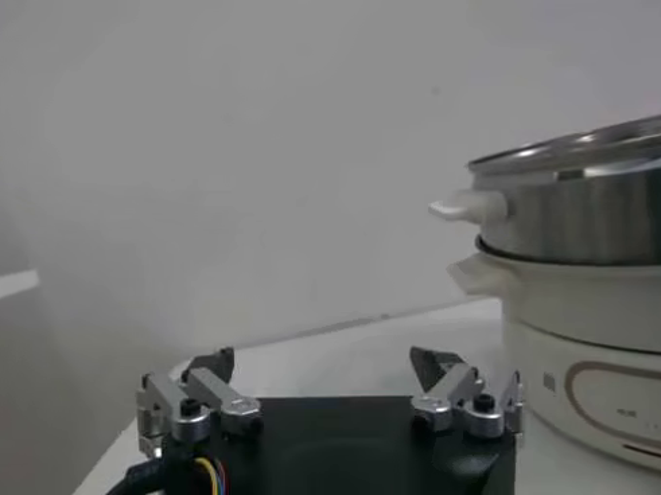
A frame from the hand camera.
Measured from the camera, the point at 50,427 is 74cm away.
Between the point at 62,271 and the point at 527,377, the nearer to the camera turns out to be the point at 527,377.
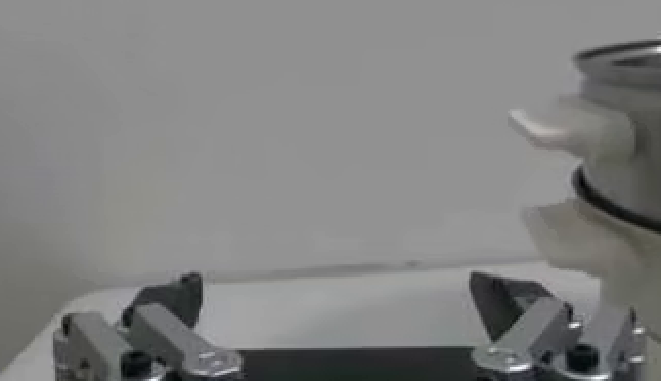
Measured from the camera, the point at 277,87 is 65cm away.
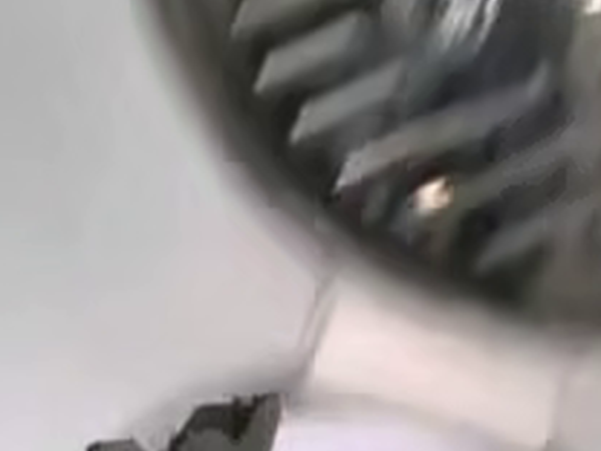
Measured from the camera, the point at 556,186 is 34cm away.
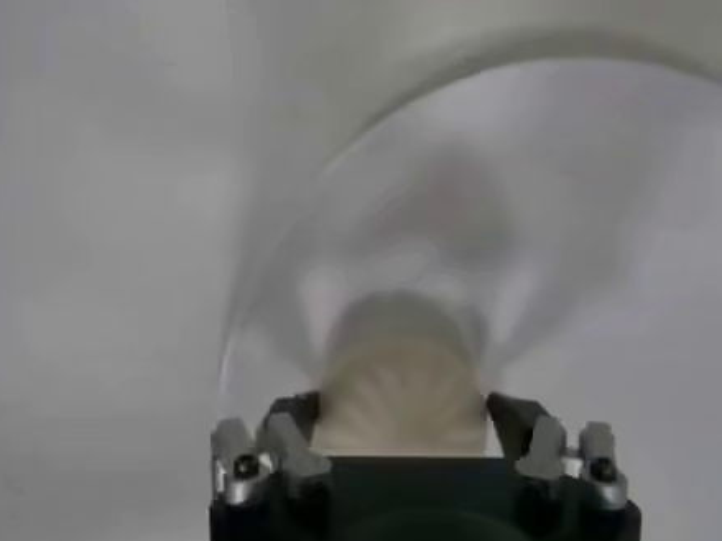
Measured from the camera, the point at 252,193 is 25cm away.
